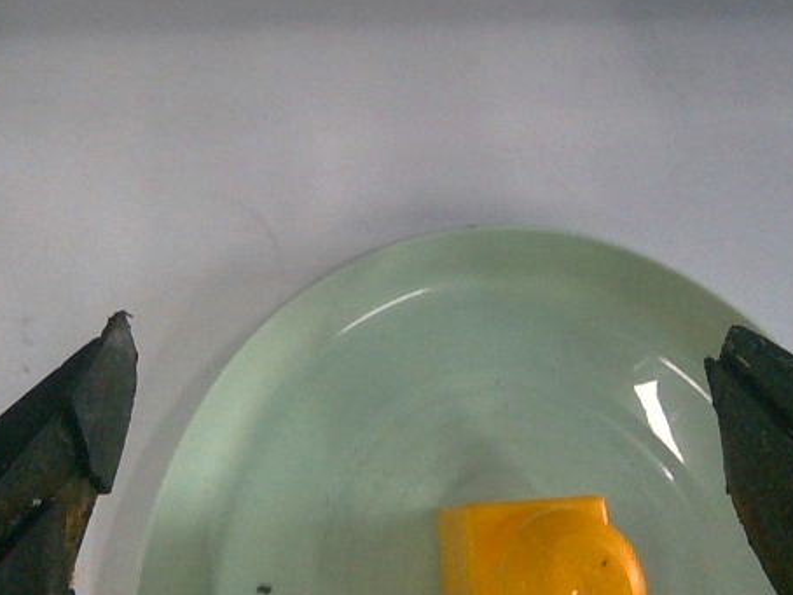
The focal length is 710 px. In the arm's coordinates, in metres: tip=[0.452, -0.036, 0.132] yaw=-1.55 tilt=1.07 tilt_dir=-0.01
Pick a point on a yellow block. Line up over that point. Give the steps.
Yellow block: at (544, 552)
Going straight down, the gripper lands at: (375, 476)
Gap right in the picture ≈ 0.026 m
Gap up in the picture ≈ -0.022 m
Picture right, in the arm's axes = (cos(yaw), sin(yaw)) = (cos(-1.55), sin(-1.55)) = (0.021, -1.000)
Picture up, in the arm's axes = (-sin(yaw), cos(yaw)) = (1.000, 0.021)
Move = gap right × picture right + gap up × picture up = 0.026 × (0.021, -1.000) + (-0.022) × (1.000, 0.021) = (-0.021, -0.026) m
Goal = tip + move = (0.452, -0.036) + (-0.021, -0.026) = (0.431, -0.062) m
Length of the move = √((-0.021)² + (-0.026)²) = 0.033 m
Already lined up (within 0.02 m)? 0.033 ≥ 0.02, so no
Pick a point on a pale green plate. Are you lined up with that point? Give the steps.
Pale green plate: at (467, 365)
Going straight down, the gripper lands at: (375, 476)
Gap right in the picture ≈ 0.026 m
Gap up in the picture ≈ 0.028 m
Picture right, in the arm's axes = (cos(yaw), sin(yaw)) = (cos(-1.55), sin(-1.55)) = (0.021, -1.000)
Picture up, in the arm's axes = (-sin(yaw), cos(yaw)) = (1.000, 0.021)
Move = gap right × picture right + gap up × picture up = 0.026 × (0.021, -1.000) + 0.028 × (1.000, 0.021) = (0.029, -0.025) m
Goal = tip + move = (0.452, -0.036) + (0.029, -0.025) = (0.481, -0.061) m
Length of the move = √(0.029² + (-0.025)²) = 0.038 m
Lined up (within 0.02 m)? 0.038 ≥ 0.02, so no
